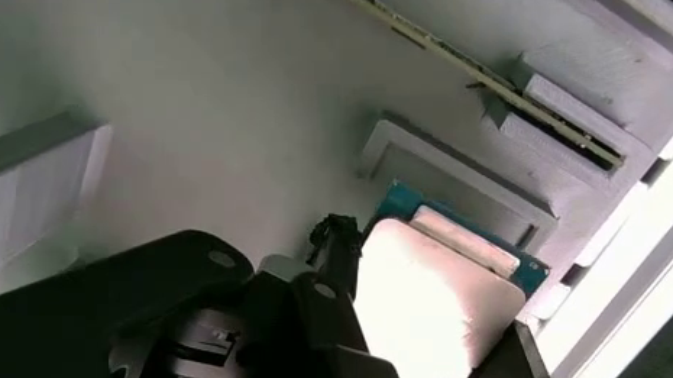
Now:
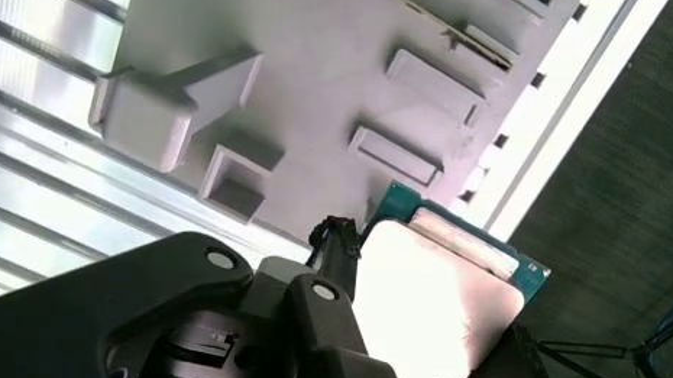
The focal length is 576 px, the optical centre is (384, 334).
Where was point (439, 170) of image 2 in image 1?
hidden
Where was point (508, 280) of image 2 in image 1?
moved
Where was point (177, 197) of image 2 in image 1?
hidden
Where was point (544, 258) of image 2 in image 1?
hidden
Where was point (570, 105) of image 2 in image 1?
out of view
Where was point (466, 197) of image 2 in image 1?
hidden
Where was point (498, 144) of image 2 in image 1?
[568, 280]
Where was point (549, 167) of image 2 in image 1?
[657, 317]
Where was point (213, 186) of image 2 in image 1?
out of view
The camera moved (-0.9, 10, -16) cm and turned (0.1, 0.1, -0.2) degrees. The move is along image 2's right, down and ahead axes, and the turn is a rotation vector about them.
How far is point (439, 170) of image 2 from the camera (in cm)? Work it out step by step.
Same point in image 1: hidden, so can't triangulate
Estimated depth ≈ 34.5 cm
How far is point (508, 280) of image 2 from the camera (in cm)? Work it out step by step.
Same point in image 1: it moved, so can't triangulate
Estimated depth ≈ 14.4 cm
